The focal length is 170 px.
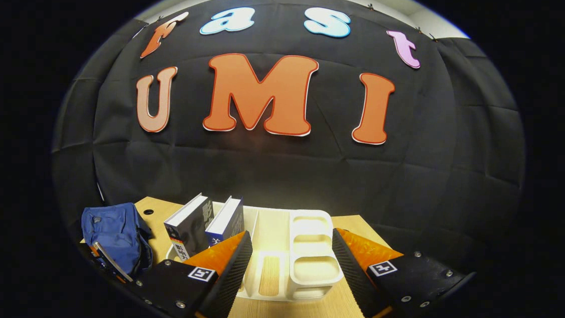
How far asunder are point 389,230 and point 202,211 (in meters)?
0.839

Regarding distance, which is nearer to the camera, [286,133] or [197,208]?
[197,208]

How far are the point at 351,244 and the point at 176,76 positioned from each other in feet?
2.265

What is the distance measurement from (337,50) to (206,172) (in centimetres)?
69.0

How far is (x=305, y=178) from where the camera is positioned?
557 mm

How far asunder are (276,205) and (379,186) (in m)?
0.425

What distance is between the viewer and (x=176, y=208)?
0.588 m

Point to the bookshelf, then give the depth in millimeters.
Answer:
(309, 259), 232 millimeters

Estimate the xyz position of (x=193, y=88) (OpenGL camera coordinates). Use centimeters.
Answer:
(-30.5, 27.6, -44.2)

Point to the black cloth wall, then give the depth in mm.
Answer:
(284, 169), 546 mm

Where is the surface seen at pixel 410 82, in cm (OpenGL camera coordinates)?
(53.3, 37.1, -44.1)

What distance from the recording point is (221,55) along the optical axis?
0.406 meters

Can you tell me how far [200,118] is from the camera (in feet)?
1.571

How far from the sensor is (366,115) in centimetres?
47.8

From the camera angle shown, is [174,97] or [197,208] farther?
[174,97]

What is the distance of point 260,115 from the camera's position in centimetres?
46.9

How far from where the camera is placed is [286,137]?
503 mm

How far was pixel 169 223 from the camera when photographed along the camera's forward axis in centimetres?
19.6

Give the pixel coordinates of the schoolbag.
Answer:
(114,234)

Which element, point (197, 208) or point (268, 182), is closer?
point (197, 208)
